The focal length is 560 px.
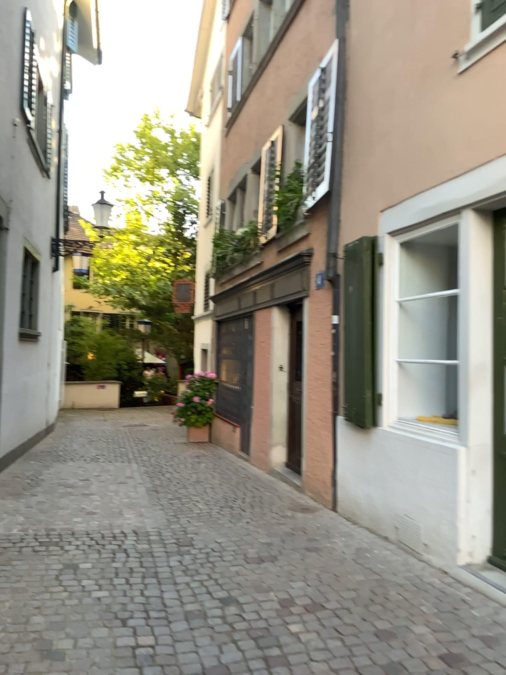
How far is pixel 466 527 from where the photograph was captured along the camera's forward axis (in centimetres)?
348

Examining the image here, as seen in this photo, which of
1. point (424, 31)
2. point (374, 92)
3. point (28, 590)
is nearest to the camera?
point (28, 590)

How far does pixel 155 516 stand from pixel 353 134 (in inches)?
144

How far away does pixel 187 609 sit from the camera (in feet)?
9.78

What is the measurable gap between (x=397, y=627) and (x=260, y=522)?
1.94 metres

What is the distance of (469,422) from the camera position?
137 inches

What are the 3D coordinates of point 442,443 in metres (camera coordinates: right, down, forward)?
(1.25, 0.74, 3.66)

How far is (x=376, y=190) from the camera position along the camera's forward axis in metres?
4.46

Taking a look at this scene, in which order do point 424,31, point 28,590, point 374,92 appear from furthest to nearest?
point 374,92
point 424,31
point 28,590

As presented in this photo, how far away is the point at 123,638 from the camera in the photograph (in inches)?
104

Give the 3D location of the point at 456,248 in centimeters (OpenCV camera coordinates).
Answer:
(153, -62, 420)

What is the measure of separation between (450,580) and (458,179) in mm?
2456

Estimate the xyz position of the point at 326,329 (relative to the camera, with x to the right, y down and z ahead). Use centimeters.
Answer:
(67, 0, 499)

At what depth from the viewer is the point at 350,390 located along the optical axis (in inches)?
186

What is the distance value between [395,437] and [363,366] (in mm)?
684

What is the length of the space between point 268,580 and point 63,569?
4.20ft

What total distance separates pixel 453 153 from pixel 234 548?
120 inches

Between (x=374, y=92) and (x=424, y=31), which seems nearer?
(x=424, y=31)

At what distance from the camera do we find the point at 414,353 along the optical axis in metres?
4.45

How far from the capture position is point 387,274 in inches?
173

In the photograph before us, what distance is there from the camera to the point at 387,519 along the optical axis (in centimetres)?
414
